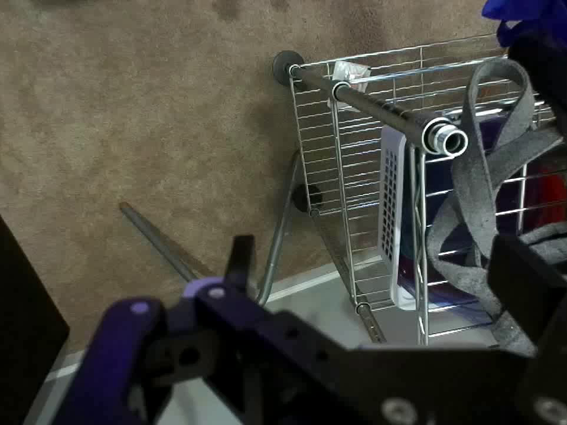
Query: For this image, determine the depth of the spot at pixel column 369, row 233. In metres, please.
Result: 1.465
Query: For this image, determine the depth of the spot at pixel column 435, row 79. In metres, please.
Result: 1.318
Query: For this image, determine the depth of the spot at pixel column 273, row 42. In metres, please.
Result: 1.222
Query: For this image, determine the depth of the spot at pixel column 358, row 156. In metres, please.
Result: 1.235
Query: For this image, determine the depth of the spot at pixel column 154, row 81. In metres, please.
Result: 1.221
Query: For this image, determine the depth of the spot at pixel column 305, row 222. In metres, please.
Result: 1.428
